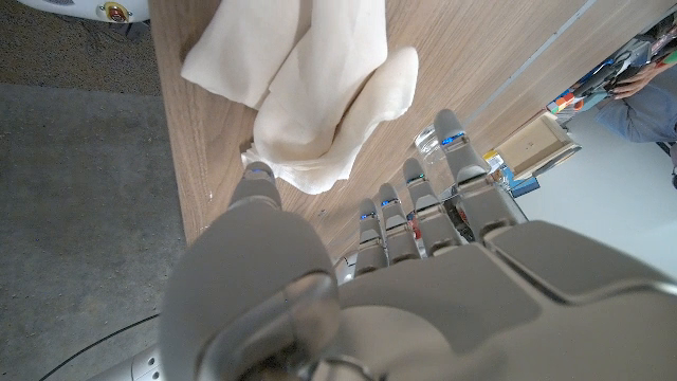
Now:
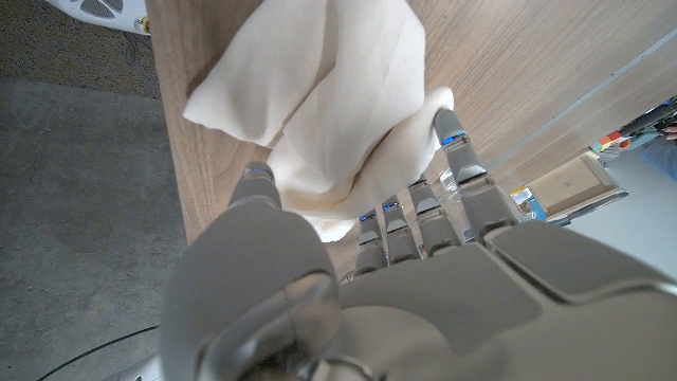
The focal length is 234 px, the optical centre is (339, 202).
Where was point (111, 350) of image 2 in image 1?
[109, 347]
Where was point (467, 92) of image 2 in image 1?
[429, 52]
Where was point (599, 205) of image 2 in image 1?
[557, 161]
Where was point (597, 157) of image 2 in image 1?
[555, 117]
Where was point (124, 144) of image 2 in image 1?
[95, 142]
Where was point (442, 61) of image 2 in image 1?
[405, 22]
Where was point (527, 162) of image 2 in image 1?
[492, 123]
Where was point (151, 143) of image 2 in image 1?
[125, 140]
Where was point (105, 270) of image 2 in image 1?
[92, 271]
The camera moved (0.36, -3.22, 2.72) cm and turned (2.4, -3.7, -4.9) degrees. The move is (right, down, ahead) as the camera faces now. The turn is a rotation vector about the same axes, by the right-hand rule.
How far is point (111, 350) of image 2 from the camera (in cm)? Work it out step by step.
Match in image 1: (109, 347)
Lens distortion: small, but non-square pixels can throw off triangulation
Depth by eye ≈ 63.8 cm
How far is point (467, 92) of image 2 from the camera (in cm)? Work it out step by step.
Match in image 1: (429, 52)
Lens distortion: small, but non-square pixels can throw off triangulation
Depth by eye ≈ 23.2 cm
